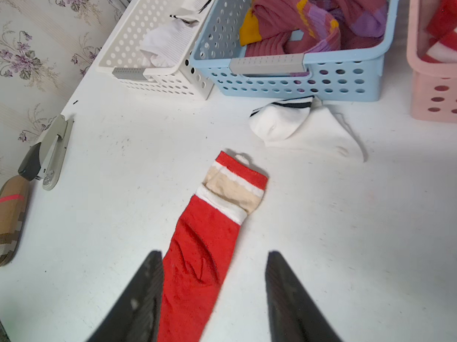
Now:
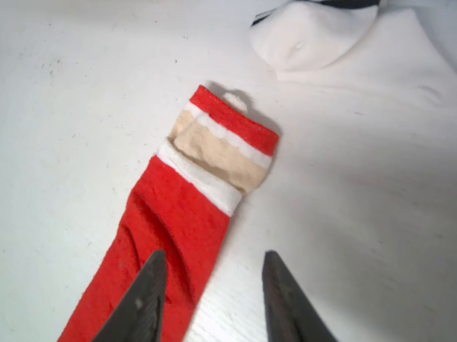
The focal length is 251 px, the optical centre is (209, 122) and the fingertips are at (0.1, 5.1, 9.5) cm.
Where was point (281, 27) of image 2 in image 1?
[263, 118]
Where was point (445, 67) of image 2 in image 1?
[348, 136]
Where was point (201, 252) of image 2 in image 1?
[223, 252]
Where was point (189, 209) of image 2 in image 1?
[216, 226]
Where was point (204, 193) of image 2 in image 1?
[224, 213]
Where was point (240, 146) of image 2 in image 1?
[245, 185]
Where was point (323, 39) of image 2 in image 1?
[284, 124]
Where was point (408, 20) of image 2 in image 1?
[326, 113]
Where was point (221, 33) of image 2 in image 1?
[233, 120]
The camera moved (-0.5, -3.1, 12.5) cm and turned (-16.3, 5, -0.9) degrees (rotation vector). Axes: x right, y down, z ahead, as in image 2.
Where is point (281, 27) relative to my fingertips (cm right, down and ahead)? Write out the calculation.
Same point in image 1: (263, 118)
Lens distortion: small
With the camera's turn undone = (263, 118) rotated by (16.3, -5, 0.9) degrees = (243, 46)
Parallax in x = 243 - 281 = -38 px
Pixels from centre = 243 - 209 = 34 px
Depth = (focal length * move right - pixels from centre * move ahead) / parallax = (251 * (-0.5) - 34 * 12.5) / (-38) = (-125.5 - 425) / (-38) = -550.5 / (-38) = 14.5 cm
Right of the camera ~ 4.2 cm
Down from the camera ~ -5.2 cm
From the fingertips = (right, down, depth) - fingertips = (4.2, -5.2, 14.5) - (0.1, 5.1, 9.5) = (4.1, -10.3, 5.0) cm
Between the fingers? no
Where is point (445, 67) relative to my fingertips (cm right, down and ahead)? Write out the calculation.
Same point in image 1: (348, 136)
Lens distortion: small
With the camera's turn undone = (348, 136) rotated by (16.3, -5, 0.9) degrees = (324, 66)
Parallax in x = 324 - 445 = -121 px
Pixels from centre = 324 - 209 = 115 px
Depth = (focal length * move right - pixels from centre * move ahead) / parallax = (251 * (-0.5) - 115 * 12.5) / (-121) = (-125.5 - 1437.5) / (-121) = -1563 / (-121) = 12.9 cm
Right of the camera ~ 12.2 cm
Down from the camera ~ -2.7 cm
From the fingertips = (right, down, depth) - fingertips = (12.2, -2.7, 12.9) - (0.1, 5.1, 9.5) = (12.1, -7.8, 3.4) cm
Between the fingers? no
